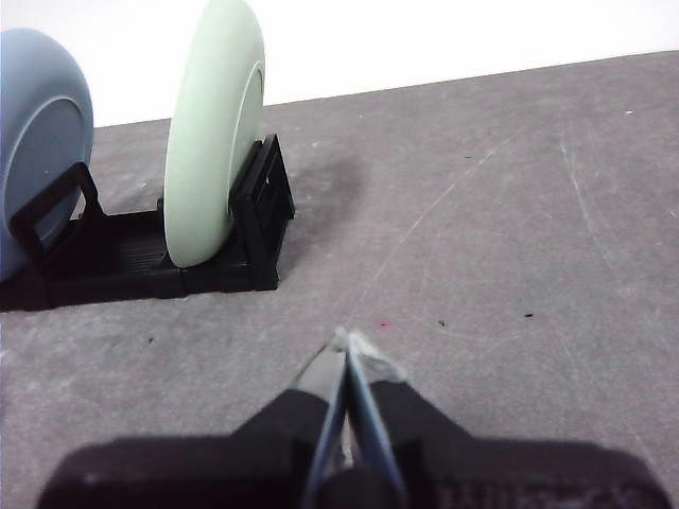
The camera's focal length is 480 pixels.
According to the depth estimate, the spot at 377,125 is 0.618 m from the camera.
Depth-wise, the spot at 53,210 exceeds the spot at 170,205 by 0.121 m.
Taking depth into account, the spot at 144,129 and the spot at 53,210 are 0.387 m apart.
